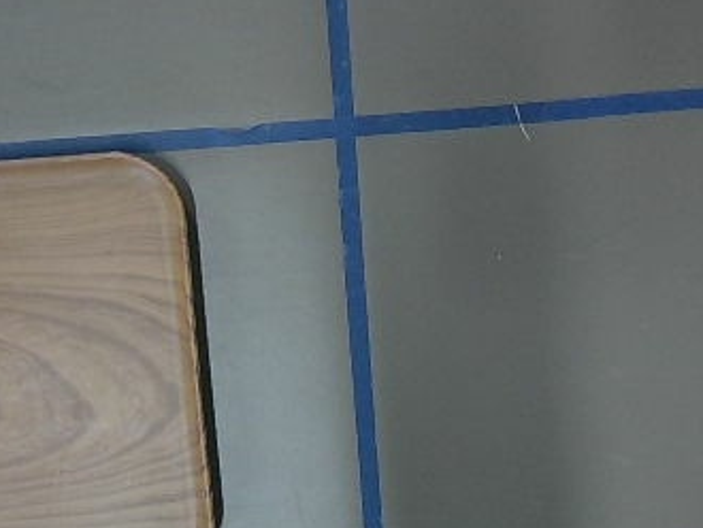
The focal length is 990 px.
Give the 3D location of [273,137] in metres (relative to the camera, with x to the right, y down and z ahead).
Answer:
(-0.039, -0.063, 0.497)

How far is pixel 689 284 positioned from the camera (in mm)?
511

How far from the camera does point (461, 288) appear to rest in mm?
506

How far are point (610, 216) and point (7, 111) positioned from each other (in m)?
0.306

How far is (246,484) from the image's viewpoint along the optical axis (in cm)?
51.1

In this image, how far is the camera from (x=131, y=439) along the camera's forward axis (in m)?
0.504

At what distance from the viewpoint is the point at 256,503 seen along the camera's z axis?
20.15 inches

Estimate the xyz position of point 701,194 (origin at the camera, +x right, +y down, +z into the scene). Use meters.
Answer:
(0.178, -0.035, 0.507)

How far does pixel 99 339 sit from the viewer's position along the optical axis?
499 mm

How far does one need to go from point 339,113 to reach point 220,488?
20.2 cm

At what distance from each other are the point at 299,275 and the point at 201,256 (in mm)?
50

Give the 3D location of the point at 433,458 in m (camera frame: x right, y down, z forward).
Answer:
(0.043, 0.102, 0.513)

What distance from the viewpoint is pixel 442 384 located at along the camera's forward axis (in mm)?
510

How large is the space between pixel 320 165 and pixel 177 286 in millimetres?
94

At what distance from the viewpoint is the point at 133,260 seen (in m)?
0.496

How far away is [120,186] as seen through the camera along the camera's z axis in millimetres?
493

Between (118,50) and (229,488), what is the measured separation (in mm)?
229

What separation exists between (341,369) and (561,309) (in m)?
0.117
